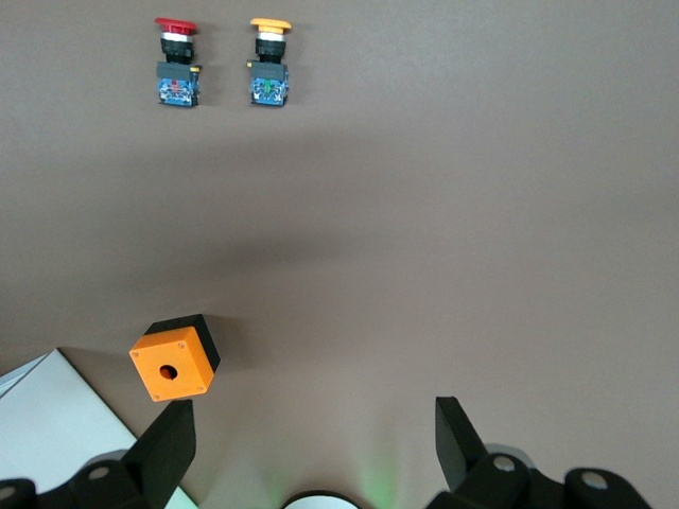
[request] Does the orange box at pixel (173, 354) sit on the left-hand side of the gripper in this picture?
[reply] yes
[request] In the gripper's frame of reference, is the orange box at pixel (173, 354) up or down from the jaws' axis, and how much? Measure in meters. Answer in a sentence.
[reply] The TCP, moving up or down in the gripper's frame to center on the orange box at pixel (173, 354), needs to go 0.094 meters down.
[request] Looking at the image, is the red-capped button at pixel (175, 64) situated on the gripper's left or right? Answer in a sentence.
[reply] The red-capped button at pixel (175, 64) lies to the gripper's left.
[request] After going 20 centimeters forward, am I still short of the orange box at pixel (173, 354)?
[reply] yes
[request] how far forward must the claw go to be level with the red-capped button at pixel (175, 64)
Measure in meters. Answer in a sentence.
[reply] Depth-wise, along the approach, the red-capped button at pixel (175, 64) lies in front of the fingers by 0.263 meters.
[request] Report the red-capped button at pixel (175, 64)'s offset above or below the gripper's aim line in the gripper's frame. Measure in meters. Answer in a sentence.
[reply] The up/down offset of the red-capped button at pixel (175, 64) from the tool axis, in the gripper's frame, is 0.219 meters up.
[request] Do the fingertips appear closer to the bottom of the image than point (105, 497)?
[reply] No.
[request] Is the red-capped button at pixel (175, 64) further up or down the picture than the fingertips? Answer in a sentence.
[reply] The red-capped button at pixel (175, 64) is further up in the picture.
